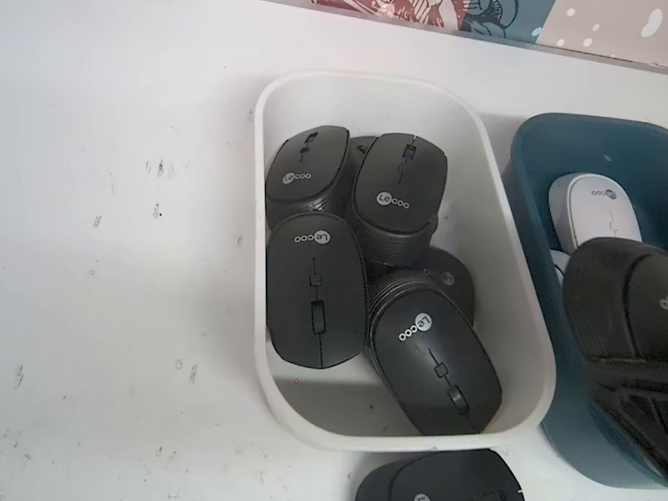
**If the arm picks up objects in order from the right of the image to the left, which does it grab first, the black mouse at (317, 298) or the stray mouse at (430, 356)?**
the stray mouse

**Would light from a torch held at the white mouse at (591, 209) have to travel left or right across the picture to reach the stray mouse at (430, 356)?**
left

**From the viewpoint of someone looking back toward the camera, is the white mouse at (591, 209) left of the black mouse at (317, 298)?**
yes

